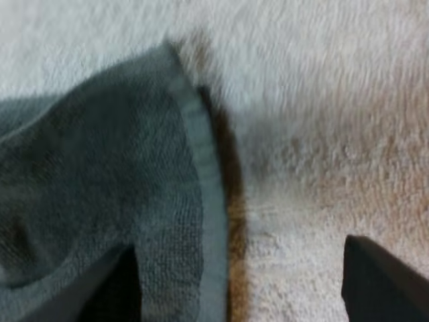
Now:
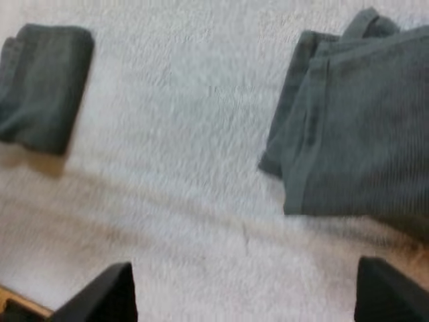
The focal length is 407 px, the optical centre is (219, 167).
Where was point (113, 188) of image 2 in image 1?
out of view
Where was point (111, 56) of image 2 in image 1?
out of view
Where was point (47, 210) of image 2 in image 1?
out of view
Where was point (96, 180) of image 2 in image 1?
out of view
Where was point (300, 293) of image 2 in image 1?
out of view
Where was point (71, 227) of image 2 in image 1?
out of view
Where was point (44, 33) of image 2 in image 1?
out of view
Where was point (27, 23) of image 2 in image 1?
out of view
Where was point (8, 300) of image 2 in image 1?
out of view
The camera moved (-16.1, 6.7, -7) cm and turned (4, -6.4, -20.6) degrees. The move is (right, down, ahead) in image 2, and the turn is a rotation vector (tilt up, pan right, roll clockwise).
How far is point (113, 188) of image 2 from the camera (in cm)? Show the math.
In image 1: out of view, so can't triangulate
Estimated depth ≈ 43.4 cm
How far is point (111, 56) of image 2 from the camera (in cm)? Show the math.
In image 1: out of view, so can't triangulate
Estimated depth ≈ 45.6 cm
